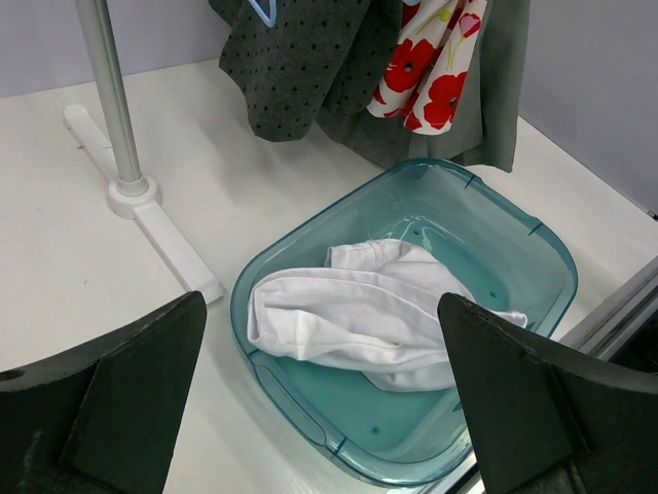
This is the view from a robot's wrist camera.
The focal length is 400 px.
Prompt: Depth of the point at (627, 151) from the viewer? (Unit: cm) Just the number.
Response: 72

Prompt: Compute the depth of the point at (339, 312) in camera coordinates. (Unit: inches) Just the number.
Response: 14

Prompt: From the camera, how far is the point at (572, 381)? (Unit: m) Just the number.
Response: 0.07

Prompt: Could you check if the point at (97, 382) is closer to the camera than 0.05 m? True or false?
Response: false

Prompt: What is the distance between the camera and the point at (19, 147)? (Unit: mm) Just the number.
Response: 522

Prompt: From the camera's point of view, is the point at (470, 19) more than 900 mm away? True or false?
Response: false

